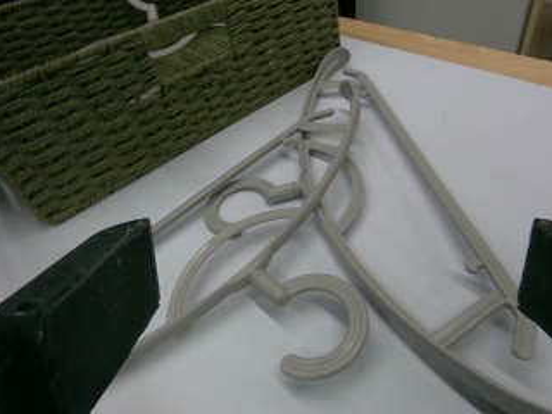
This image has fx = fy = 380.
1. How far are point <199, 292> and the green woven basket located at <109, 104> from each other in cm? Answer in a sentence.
Between point <199, 292> and the green woven basket located at <109, 104>, the distance is 18.0 cm.
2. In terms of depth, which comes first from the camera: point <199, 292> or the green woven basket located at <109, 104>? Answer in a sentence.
Of the green woven basket located at <109, 104> and point <199, 292>, the one nearer the lens is point <199, 292>.
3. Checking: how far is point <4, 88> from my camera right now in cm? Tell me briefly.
The image puts point <4, 88> at a depth of 28.1 cm.
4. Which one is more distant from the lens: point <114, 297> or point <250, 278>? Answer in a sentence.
Given point <114, 297> and point <250, 278>, the farther one from the lens is point <250, 278>.
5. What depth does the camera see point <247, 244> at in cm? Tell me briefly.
Looking through the camera, point <247, 244> is about 29.0 cm away.
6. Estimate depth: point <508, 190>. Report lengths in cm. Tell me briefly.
In camera coordinates, point <508, 190> has a depth of 27.5 cm.
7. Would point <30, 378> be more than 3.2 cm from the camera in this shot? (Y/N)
Y
